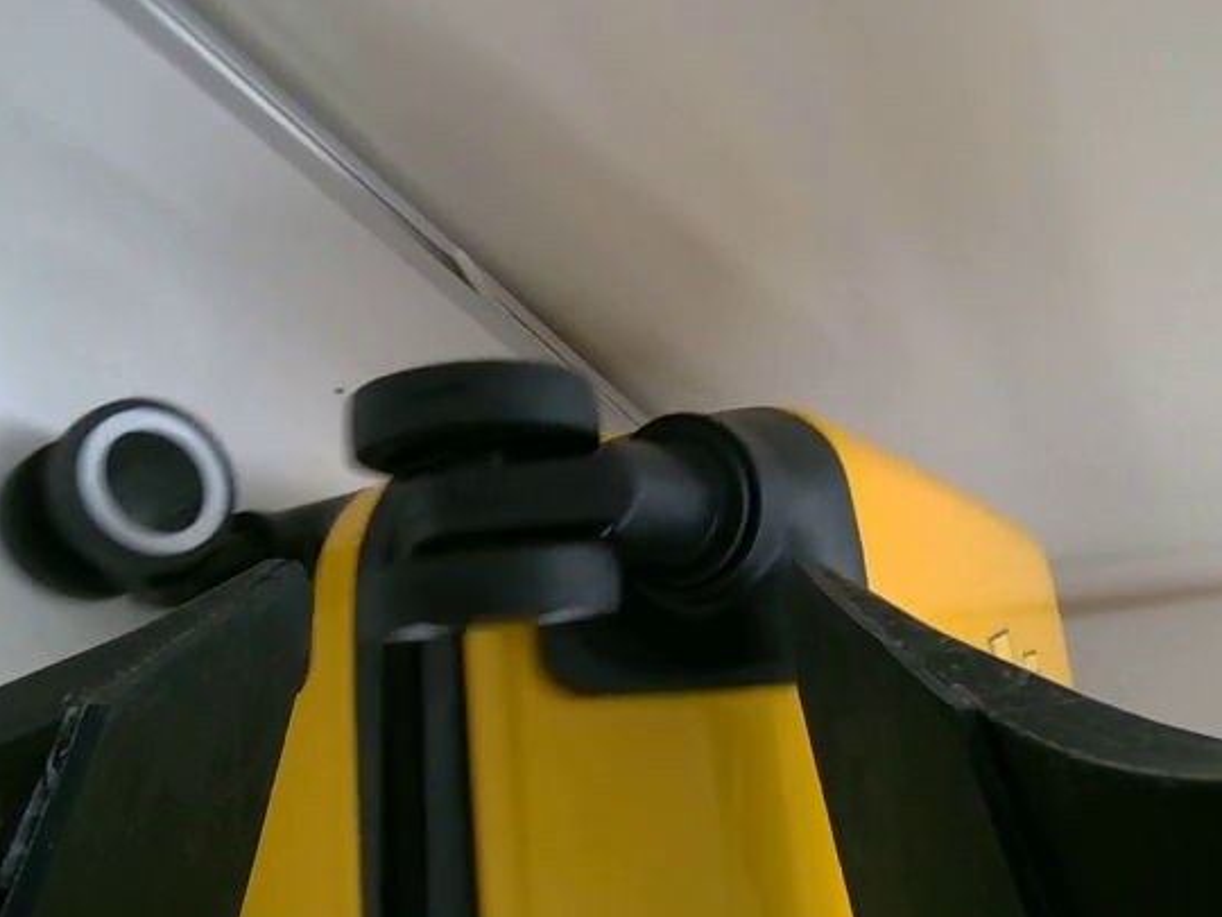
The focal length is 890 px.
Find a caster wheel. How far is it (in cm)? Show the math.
Position in the image: (496, 410)
Edges: (352, 429), (595, 399)
Apparent size = sqrt((595 - 352)^2 + (429 - 399)^2) = 245 px
Actual size ≈ 4.8 cm
Distance from the camera = focal length * actual size / apparent size = 890 * 4.8 / 245 = 17.4 cm
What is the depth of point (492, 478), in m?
0.167
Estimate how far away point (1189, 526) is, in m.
0.680
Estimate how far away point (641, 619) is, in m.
0.207
